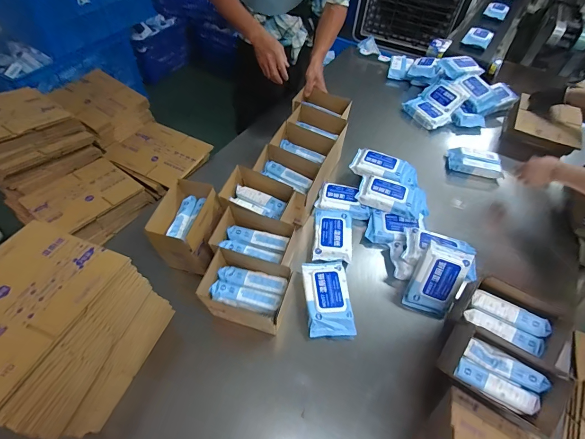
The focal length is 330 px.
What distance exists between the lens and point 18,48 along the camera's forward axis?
2.01 metres

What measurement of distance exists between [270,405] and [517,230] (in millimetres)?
1152

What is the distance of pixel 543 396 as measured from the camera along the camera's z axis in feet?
1.99

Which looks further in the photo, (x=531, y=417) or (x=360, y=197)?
(x=360, y=197)

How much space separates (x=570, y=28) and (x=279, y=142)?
188.6 cm

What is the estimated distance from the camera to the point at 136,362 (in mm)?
672

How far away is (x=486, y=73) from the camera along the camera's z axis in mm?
1613

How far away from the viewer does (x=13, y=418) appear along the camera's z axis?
0.43 metres

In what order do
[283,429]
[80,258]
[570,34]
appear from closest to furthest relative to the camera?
[80,258]
[283,429]
[570,34]

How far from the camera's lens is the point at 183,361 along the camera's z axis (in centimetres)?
78.9

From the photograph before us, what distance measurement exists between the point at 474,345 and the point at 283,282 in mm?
395

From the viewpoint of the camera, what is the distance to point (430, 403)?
27.53 inches

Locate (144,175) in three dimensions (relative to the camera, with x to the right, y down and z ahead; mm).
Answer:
(-480, -142, 1059)

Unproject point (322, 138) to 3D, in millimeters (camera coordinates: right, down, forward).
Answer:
(94, -253, 1018)

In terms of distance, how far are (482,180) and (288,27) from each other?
0.91 metres

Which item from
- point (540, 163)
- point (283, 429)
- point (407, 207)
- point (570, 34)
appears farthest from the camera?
point (570, 34)

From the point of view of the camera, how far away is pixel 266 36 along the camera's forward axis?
1030mm

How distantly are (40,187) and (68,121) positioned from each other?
8.62 inches

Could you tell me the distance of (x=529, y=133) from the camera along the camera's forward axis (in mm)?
1243

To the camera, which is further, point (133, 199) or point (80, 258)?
point (133, 199)

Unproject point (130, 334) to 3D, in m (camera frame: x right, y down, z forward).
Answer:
(-0.306, 0.218, 0.619)

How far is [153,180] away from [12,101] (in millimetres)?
461

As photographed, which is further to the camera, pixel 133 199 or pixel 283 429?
pixel 133 199
